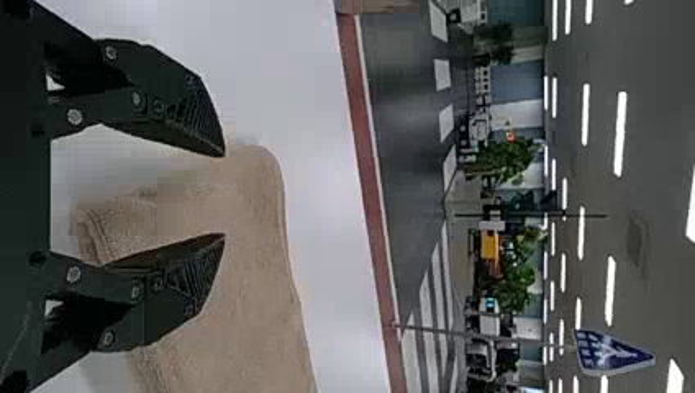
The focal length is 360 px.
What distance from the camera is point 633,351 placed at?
2.69 meters

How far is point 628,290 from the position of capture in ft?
16.82

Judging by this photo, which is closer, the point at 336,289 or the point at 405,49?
the point at 336,289

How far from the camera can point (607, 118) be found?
6011mm

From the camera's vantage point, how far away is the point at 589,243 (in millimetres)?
7263

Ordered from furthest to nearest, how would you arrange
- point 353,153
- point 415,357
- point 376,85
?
point 415,357, point 376,85, point 353,153

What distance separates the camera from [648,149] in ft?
14.37

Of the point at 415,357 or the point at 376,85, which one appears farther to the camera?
the point at 415,357

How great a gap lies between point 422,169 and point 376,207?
6.522 ft

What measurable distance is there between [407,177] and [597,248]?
4.89m

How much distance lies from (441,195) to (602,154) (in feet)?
9.80

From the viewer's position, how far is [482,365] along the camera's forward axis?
792.3 centimetres

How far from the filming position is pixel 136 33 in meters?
0.24

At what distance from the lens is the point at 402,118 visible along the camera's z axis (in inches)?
164.27

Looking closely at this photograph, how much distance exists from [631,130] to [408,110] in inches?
127.66

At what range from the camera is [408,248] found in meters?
4.27

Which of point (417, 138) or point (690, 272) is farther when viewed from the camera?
point (417, 138)

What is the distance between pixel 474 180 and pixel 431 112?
4.27 m

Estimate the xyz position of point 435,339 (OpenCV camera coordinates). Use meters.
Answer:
(1.341, 2.223, 5.419)

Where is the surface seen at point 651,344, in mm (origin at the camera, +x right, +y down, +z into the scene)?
(3794, 1873, 4390)

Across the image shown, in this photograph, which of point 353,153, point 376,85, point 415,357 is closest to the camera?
point 353,153

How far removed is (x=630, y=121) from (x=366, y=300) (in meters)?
6.01

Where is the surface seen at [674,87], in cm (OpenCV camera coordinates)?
(345.5, -113.8, 371.9)
